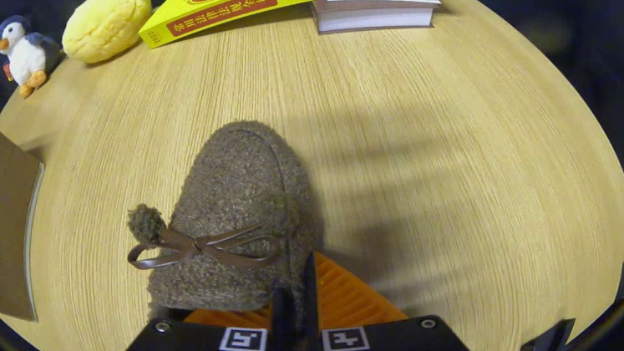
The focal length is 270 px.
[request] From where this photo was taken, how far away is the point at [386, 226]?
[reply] 18.2 cm
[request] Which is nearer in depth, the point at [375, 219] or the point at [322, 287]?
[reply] the point at [322, 287]
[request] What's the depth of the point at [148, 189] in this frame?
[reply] 21.1 cm
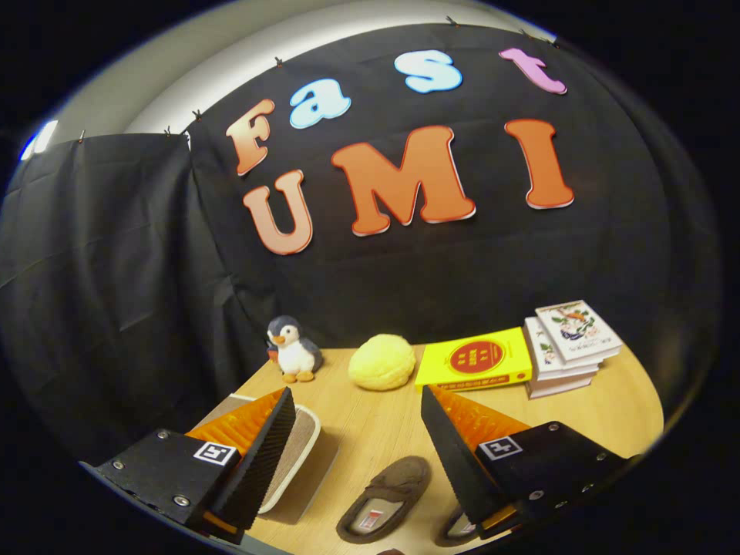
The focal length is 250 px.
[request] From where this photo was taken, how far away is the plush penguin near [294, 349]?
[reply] 67.4 cm
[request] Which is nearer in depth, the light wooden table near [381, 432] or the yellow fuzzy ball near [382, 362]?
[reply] the light wooden table
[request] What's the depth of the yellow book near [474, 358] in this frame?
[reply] 50.0 cm
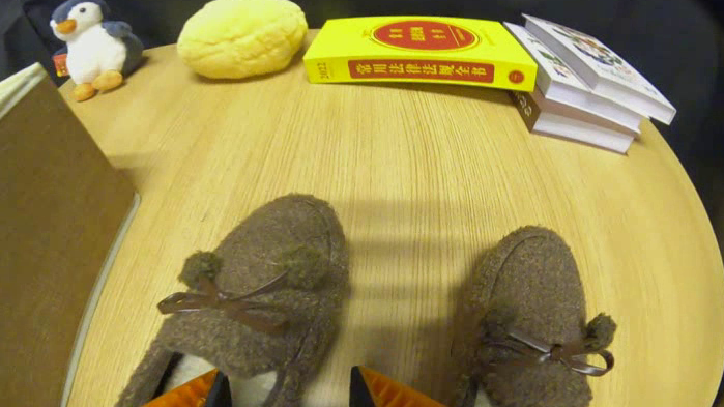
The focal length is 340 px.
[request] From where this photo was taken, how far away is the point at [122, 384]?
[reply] 15.8 cm
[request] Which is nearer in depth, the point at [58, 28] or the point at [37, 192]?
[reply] the point at [37, 192]
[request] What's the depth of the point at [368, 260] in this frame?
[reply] 23.6 cm
